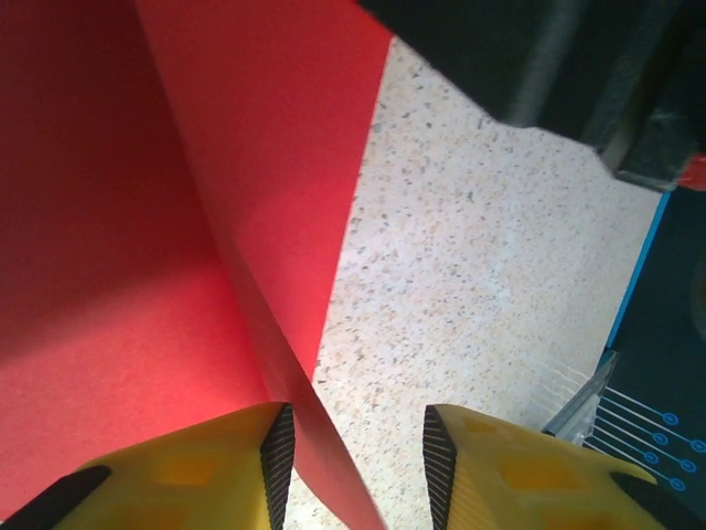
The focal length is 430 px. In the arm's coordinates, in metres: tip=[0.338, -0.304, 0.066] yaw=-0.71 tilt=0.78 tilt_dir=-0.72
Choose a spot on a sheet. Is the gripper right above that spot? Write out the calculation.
Sheet: at (122, 254)
Where the gripper would land: (230, 319)
Offset right in the picture: about -0.024 m
Offset up in the picture: about 0.029 m
Picture right, in the arm's axes = (cos(yaw), sin(yaw)) = (cos(-0.71), sin(-0.71)) = (0.758, -0.652)
Picture up, in the arm's axes = (-sin(yaw), cos(yaw)) = (0.652, 0.758)
Move = offset right * picture right + offset up * picture up = -0.024 * (0.758, -0.652) + 0.029 * (0.652, 0.758) = (0.001, 0.038) m
Target = tip + move = (0.338, -0.304) + (0.001, 0.038) = (0.339, -0.266) m
Distance to move = sqrt(0.001^2 + 0.038^2) = 0.038 m
Lined up (within 0.02 m)? 0.038 >= 0.02, so no
